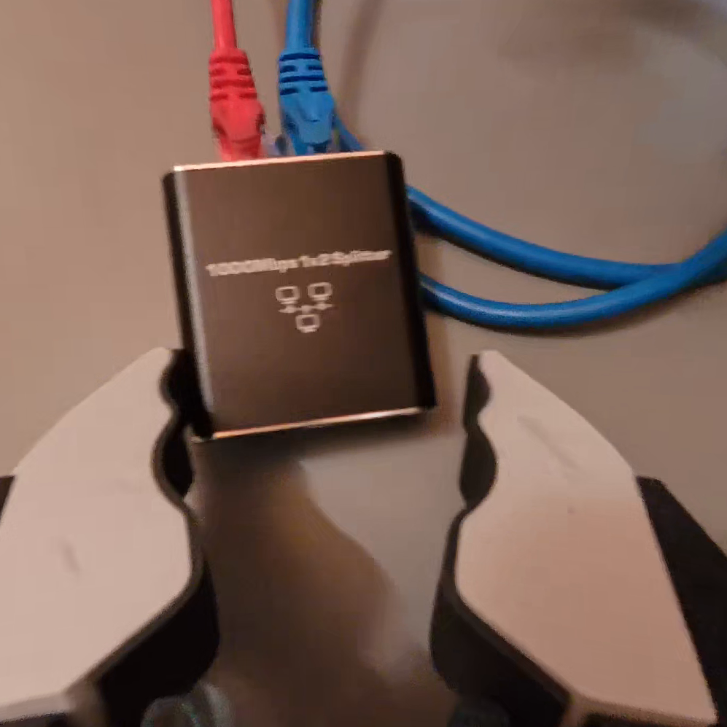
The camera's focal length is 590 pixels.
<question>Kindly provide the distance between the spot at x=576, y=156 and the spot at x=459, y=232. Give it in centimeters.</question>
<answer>~4.0 cm</answer>
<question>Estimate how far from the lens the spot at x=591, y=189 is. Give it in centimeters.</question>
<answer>~15.9 cm</answer>
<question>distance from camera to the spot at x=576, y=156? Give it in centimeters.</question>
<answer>~16.2 cm</answer>
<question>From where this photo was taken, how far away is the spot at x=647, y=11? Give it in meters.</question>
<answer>~0.172 m</answer>
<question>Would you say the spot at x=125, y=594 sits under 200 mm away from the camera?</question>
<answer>yes</answer>
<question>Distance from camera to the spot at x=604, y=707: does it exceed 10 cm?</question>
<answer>no</answer>
